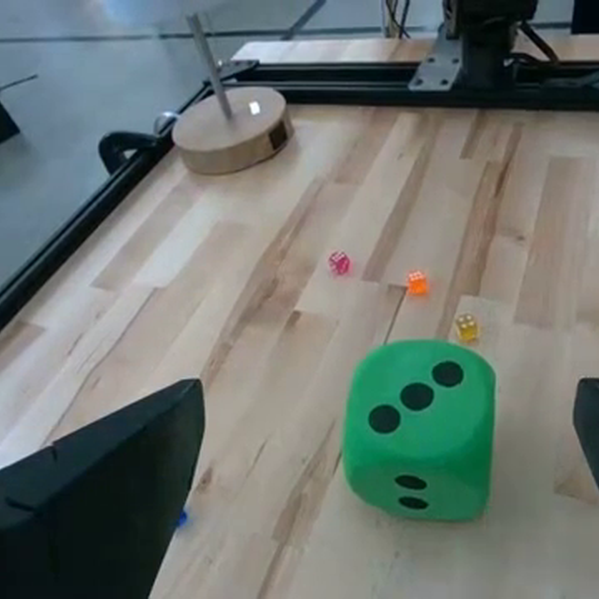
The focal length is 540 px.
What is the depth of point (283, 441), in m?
0.373
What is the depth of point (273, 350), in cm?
43.0
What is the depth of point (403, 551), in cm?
31.1
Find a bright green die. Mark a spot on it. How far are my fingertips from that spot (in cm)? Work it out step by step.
Where the fingertips would meet: pixel (394, 398), depth ≈ 11.0 cm
Bright green die: pixel (418, 431), depth ≈ 27.3 cm
Ahead = object depth - fingertip depth = 27.3 - 11.0 = 16.3 cm
Right of the fingertips ≈ 2.7 cm
Down from the fingertips ≈ 4.6 cm
Distance = √(ahead² + right² + down²) = √(16.3² + 2.7² + 4.6²) = 17.2 cm
